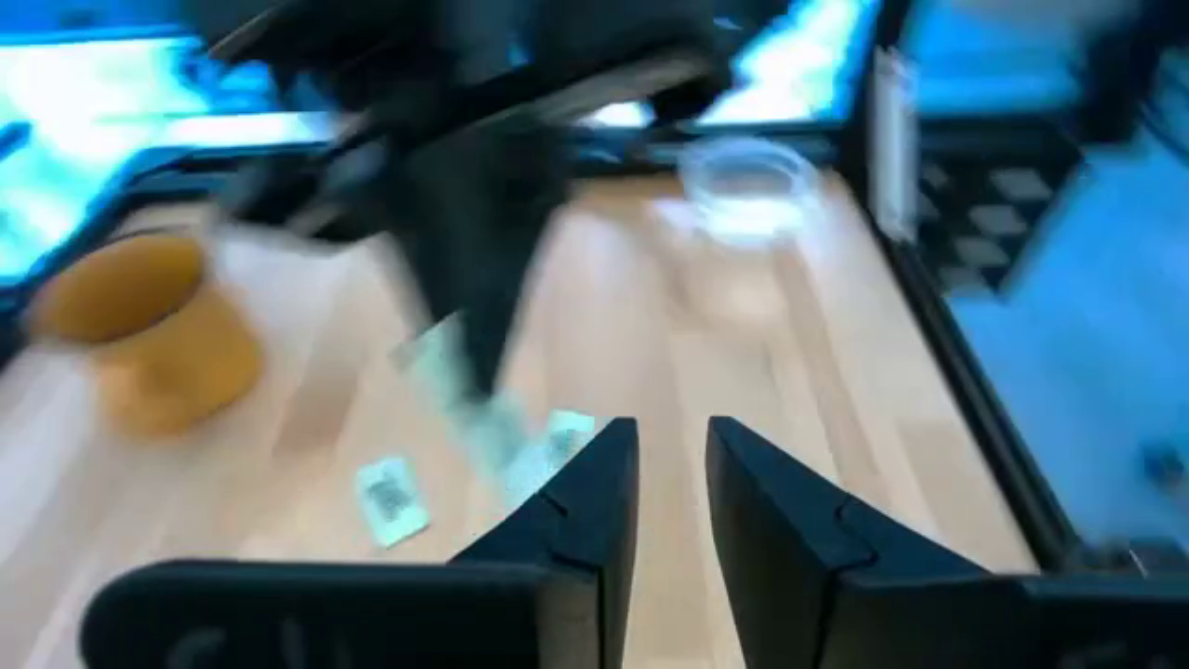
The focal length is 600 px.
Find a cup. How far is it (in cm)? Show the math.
Location: (134, 305)
Opposite edges: (95, 251), (194, 421)
Apparent size = √((194 - 95)² + (421 - 251)²) = 197 px
Physical size ≈ 13.5 cm
Depth = focal length · physical size / apparent size = 600 · 13.5 / 197 = 41.1 cm
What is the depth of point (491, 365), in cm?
19.5
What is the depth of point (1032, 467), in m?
0.369
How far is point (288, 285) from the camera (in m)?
0.521
